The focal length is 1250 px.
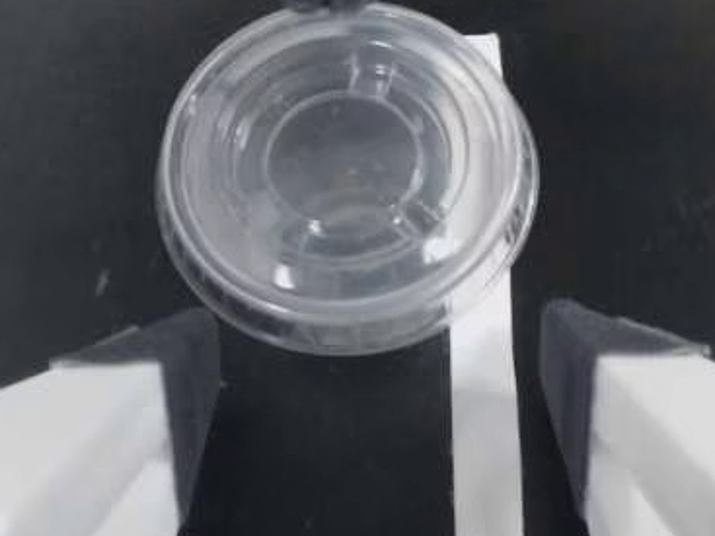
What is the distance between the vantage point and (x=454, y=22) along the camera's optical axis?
0.183 metres

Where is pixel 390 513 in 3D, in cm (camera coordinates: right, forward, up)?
(0.4, 15.6, -3.1)

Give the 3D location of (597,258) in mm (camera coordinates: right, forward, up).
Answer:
(32, 167, 1)

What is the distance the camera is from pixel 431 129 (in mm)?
145

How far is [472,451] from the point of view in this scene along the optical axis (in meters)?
0.158

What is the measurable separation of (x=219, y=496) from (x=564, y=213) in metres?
0.060

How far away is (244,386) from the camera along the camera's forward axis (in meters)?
0.164

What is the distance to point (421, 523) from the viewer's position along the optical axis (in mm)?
155

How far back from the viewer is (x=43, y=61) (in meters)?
0.186

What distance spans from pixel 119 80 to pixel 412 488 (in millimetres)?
74

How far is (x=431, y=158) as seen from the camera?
0.473 feet

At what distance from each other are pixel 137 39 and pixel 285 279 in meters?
0.061

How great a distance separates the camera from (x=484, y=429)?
6.26 inches

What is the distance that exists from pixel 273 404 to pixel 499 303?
33 mm

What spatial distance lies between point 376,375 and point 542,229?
1.20 inches

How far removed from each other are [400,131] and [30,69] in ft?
0.223

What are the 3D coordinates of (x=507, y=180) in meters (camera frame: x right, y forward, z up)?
(0.017, 0.142, 0.010)

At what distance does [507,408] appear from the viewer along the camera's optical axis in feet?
0.525
